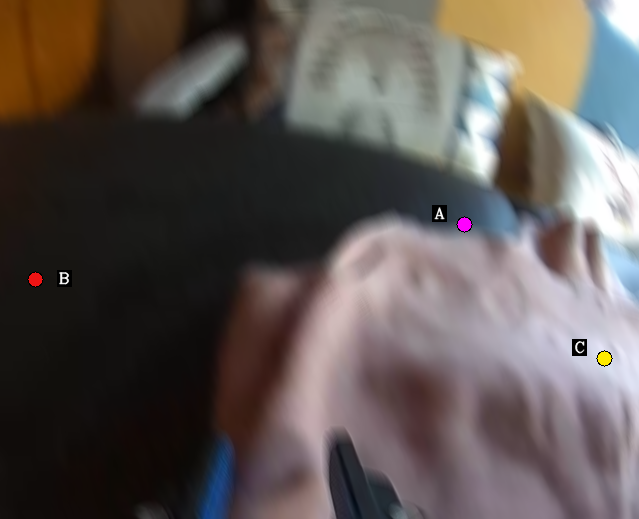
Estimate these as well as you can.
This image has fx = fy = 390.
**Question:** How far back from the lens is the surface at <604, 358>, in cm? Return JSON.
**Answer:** {"estimate_cm": 20}

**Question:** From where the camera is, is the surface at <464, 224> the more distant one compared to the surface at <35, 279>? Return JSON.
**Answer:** {"estimate": true}

